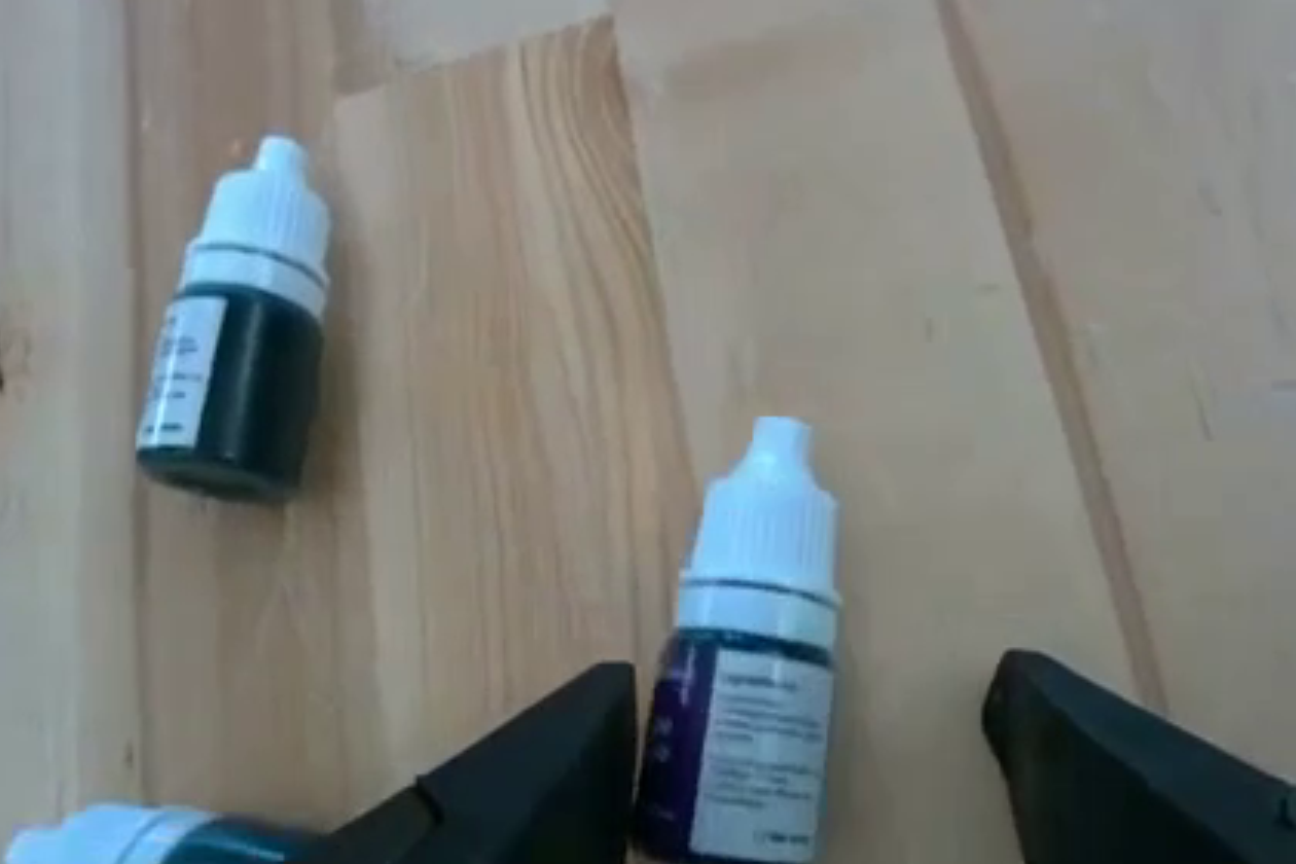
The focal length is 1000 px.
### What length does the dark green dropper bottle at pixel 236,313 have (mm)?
45 mm.

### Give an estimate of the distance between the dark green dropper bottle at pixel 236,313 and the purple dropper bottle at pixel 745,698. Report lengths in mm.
71 mm.

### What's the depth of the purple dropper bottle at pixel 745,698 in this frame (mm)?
95 mm.

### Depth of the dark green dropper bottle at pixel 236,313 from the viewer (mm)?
110 mm.

